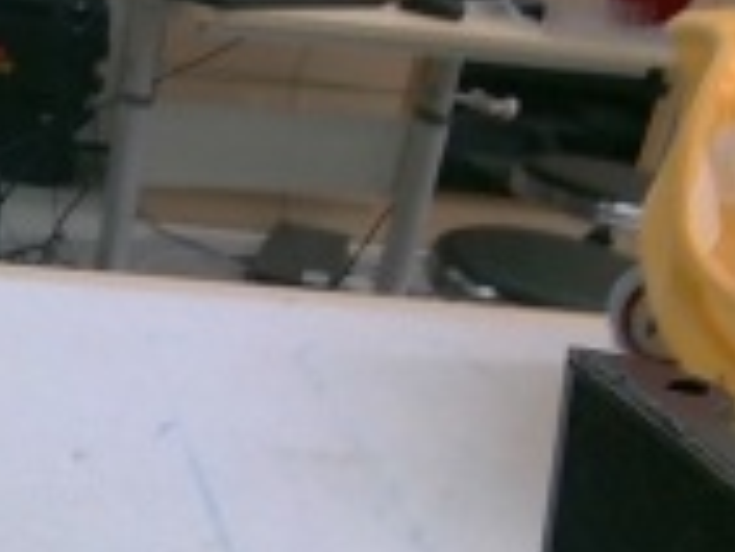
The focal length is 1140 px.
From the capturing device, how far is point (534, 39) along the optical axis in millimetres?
1688

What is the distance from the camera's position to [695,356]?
1.112 feet

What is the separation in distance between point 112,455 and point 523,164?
5.556 feet

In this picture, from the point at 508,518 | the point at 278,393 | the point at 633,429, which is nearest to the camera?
the point at 633,429

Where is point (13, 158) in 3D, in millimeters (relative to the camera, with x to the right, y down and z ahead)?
(-886, -298, 2757)

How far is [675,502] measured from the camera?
92 mm

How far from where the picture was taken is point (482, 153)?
3.060 meters

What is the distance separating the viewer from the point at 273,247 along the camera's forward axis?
8.398 feet

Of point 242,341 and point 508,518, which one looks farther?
point 242,341

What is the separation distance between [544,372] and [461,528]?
0.135m

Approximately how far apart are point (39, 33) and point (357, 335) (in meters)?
2.438

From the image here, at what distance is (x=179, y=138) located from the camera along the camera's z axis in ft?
6.381

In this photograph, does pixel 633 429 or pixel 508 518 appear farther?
pixel 508 518

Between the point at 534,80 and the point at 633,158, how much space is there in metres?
0.345

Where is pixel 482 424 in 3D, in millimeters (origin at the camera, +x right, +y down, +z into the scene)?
(36, 49, 384)

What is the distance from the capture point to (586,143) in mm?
3131

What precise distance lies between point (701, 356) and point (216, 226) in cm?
248.2

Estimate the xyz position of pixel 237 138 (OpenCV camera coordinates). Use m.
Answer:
(-0.234, -0.240, 2.004)

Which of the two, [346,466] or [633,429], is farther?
[346,466]

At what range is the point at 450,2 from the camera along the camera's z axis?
1.811 m

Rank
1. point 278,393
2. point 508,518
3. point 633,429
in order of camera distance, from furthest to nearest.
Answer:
point 278,393 > point 508,518 > point 633,429

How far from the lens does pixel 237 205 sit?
2.778 metres

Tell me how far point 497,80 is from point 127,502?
9.251 feet
